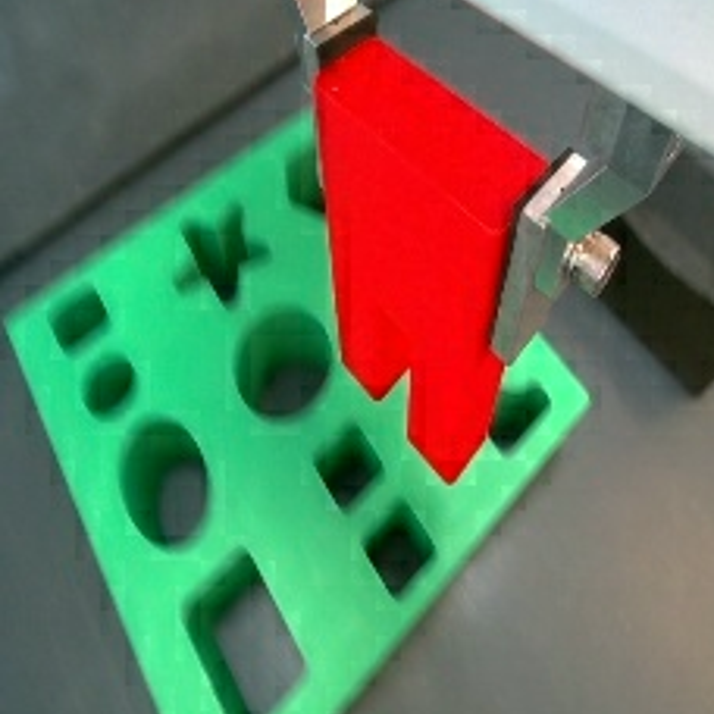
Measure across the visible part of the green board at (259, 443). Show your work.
Real size ≈ 23.9 cm
Edge pixels: (78, 269), (428, 605)
Apparent size = √((428 − 78)² + (605 − 269)²) = 485 px
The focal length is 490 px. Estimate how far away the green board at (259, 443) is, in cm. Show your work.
Depth = focal length × real size / apparent size = 490 × 23.9 / 485 = 24.1 cm
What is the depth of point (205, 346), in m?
0.266
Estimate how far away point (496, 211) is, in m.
0.112
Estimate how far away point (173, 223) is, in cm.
29.5
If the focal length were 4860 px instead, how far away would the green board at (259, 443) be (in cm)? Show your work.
Depth = focal length × real size / apparent size = 4860 × 23.9 / 485 = 239.5 cm
